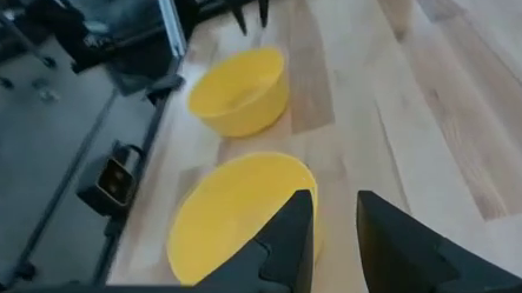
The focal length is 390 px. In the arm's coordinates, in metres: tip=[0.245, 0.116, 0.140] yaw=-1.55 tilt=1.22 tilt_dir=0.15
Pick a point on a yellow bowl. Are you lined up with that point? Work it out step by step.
Yellow bowl: pixel (239, 195)
Going straight down, the gripper lands: below the picture
Error right in the picture ≈ -0.115 m
Error up in the picture ≈ 0.144 m
Picture right, in the arm's axes = (cos(yaw), sin(yaw)) = (cos(-1.55), sin(-1.55)) = (0.021, -1.000)
Picture up, in the arm's axes = (-sin(yaw), cos(yaw)) = (1.000, 0.021)
Move = error right × picture right + error up × picture up = -0.115 × (0.021, -1.000) + 0.144 × (1.000, 0.021) = (0.142, 0.118) m
Target = tip + move = (0.245, 0.116) + (0.142, 0.118) = (0.387, 0.234) m
Distance to move = √(0.142² + 0.118²) = 0.185 m
Lined up (within 0.02 m)? 0.185 ≥ 0.02, so no
